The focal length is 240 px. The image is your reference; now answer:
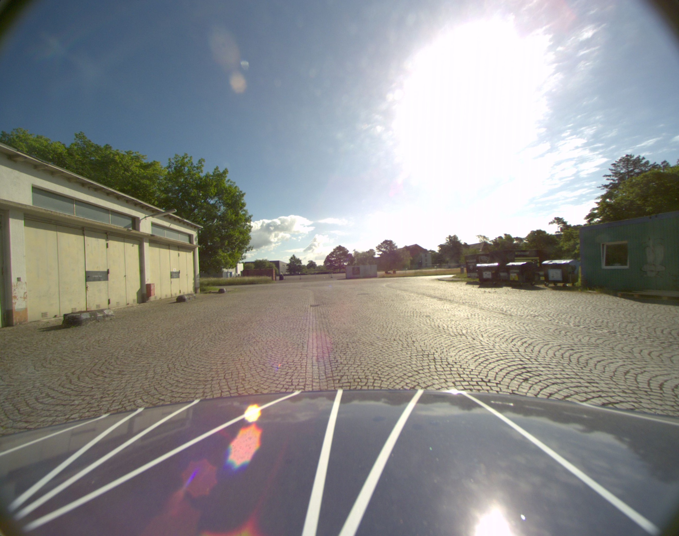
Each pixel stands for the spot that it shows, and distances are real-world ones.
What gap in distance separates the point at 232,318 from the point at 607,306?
13.0 metres

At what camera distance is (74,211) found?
9911 millimetres

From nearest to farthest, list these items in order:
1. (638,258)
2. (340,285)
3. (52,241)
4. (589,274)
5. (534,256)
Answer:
(52,241) < (638,258) < (589,274) < (534,256) < (340,285)

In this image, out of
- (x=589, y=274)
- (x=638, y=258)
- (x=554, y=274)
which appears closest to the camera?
(x=638, y=258)

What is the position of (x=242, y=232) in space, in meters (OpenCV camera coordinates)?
(-10.91, -4.18, 26.37)

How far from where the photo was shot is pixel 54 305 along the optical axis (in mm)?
8930

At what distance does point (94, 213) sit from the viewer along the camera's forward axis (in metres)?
10.8

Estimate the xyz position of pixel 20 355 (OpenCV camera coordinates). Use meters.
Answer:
(-7.01, 1.86, 5.22)

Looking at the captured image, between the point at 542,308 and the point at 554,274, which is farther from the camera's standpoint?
the point at 554,274

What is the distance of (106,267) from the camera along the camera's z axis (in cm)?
1122

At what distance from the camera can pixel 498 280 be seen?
1585 centimetres

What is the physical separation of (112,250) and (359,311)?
40.5 feet

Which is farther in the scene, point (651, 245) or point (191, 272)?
point (191, 272)

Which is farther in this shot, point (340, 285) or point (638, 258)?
point (340, 285)

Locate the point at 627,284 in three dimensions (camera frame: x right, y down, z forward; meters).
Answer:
(11.99, 0.60, 9.99)

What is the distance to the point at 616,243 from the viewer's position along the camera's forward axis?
1026 cm

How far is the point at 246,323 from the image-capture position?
8.08 metres

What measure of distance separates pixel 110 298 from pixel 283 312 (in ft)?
28.2

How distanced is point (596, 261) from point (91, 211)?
23015mm

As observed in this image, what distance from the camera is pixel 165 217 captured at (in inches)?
604

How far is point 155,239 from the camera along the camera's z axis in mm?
14161

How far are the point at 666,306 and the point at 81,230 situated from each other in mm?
21210

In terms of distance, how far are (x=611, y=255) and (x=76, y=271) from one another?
77.4 ft
